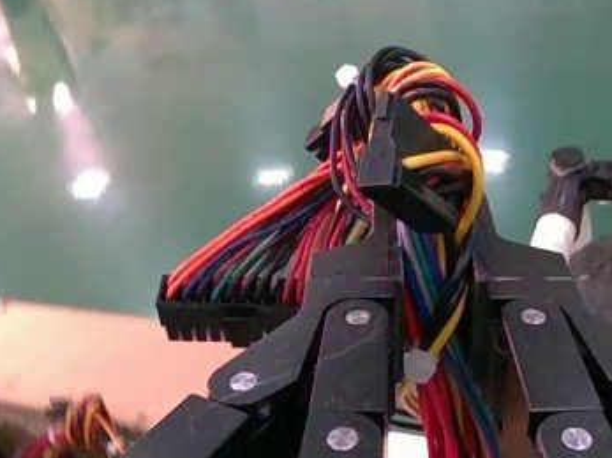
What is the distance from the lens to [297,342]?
0.11 m

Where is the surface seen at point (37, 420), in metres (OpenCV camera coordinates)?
(-0.176, 0.126, 0.529)

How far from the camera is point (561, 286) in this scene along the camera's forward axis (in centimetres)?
12.1

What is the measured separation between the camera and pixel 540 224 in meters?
0.53

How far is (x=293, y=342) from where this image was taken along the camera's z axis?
111 mm

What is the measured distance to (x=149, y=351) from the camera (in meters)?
0.60

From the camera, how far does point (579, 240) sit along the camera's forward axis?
0.59 m

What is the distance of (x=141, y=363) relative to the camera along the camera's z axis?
1.897ft

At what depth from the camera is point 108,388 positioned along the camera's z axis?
0.55 metres

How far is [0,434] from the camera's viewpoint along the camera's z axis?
1.783 feet
